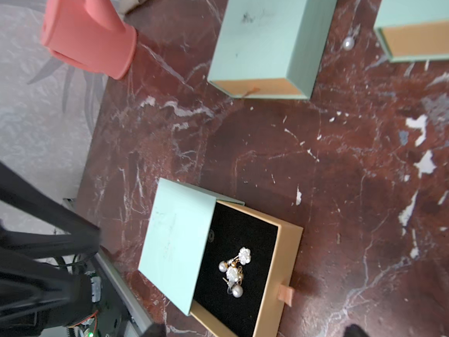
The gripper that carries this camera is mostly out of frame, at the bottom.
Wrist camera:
In the wrist camera view, aligning the jaws with the mint-green box @ (278, 12) takes a move of 1.9 centimeters right and 10.8 centimeters up.
Measured left/right from the fingertips, the drawer box @ (201, 224) sits 4.2 centimeters left.
The fingertips would draw even with the drawer box @ (201, 224) after a forward move of 11.6 centimeters.
